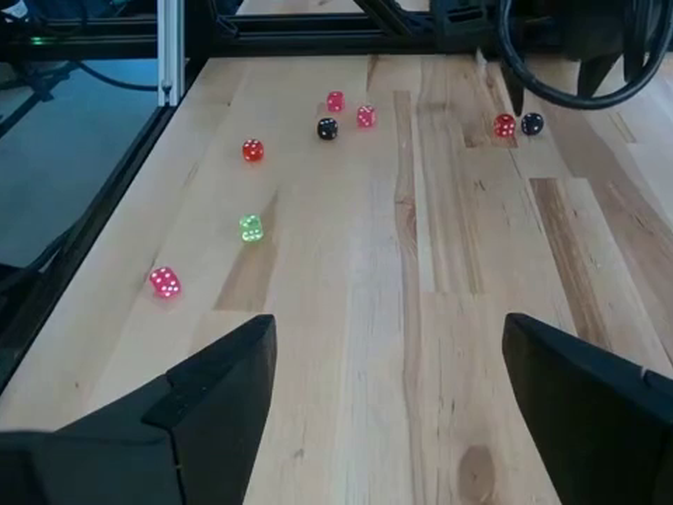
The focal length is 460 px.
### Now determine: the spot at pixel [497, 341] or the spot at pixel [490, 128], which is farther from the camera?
The spot at pixel [490, 128]

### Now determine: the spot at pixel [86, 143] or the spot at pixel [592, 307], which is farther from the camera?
The spot at pixel [86, 143]

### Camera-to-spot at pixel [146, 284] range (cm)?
29.5 cm

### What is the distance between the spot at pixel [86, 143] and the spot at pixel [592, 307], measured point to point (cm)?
45.7 cm

